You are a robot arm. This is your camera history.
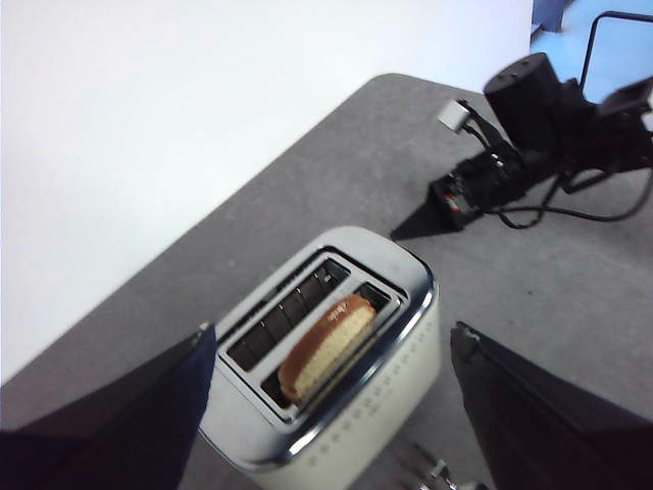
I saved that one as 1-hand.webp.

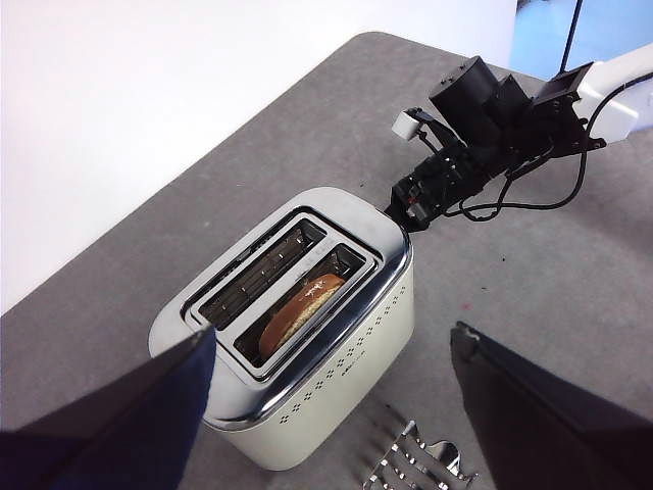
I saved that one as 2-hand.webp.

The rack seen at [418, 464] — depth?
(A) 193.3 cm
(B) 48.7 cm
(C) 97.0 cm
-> (B)
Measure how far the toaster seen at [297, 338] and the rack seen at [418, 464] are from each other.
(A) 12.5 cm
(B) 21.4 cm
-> (B)
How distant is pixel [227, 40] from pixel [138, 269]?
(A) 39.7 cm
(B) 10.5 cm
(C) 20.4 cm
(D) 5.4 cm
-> (A)
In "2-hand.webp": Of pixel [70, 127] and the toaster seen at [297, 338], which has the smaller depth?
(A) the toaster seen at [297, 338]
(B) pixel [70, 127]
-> (A)
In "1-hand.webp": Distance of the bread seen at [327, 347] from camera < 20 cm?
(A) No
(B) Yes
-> (A)
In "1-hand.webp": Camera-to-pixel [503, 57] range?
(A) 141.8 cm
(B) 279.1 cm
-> (A)
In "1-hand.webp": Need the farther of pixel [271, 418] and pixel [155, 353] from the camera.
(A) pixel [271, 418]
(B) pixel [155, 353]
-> (B)
